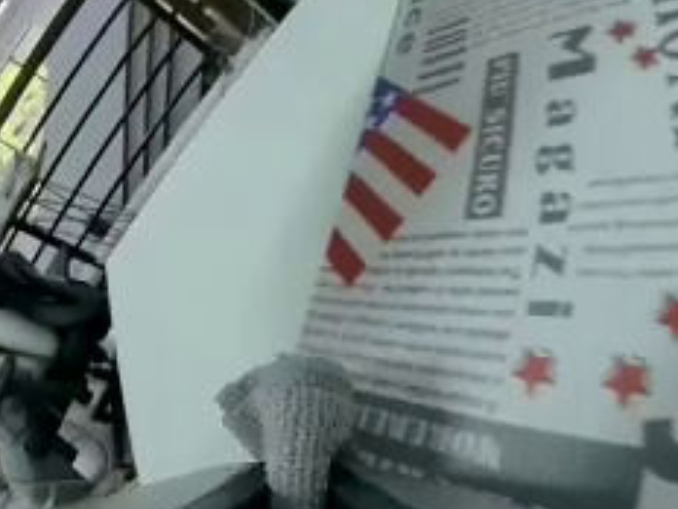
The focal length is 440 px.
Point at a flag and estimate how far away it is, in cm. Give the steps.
Location: (407, 141)
Edge pixels: (329, 265), (427, 102)
Apparent size = √((427 − 329)² + (265 − 102)²) = 190 px
Real size ≈ 6.6 cm
Depth = focal length × real size ÷ apparent size = 440 × 6.6 ÷ 190 = 15.3 cm
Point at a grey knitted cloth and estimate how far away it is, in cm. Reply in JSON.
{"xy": [290, 411], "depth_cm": 10.0}
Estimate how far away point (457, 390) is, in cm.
9.8
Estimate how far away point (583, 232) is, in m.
0.091
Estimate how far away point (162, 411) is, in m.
0.233
